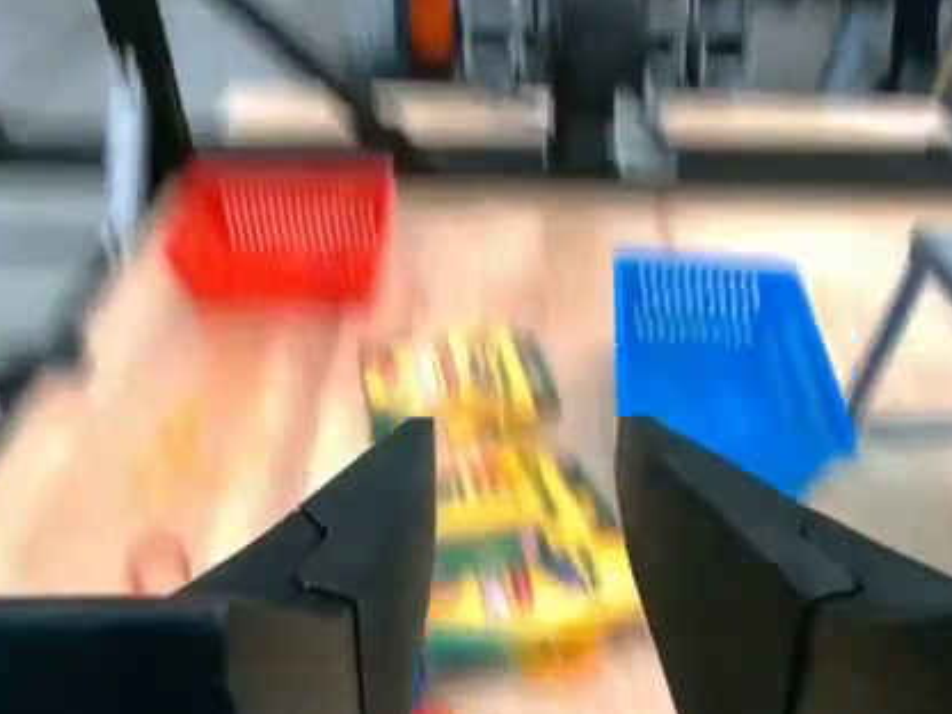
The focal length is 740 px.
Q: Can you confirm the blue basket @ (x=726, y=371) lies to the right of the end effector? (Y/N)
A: Y
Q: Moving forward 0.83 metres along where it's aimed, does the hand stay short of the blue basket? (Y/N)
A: N
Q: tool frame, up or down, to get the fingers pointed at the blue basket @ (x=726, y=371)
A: down
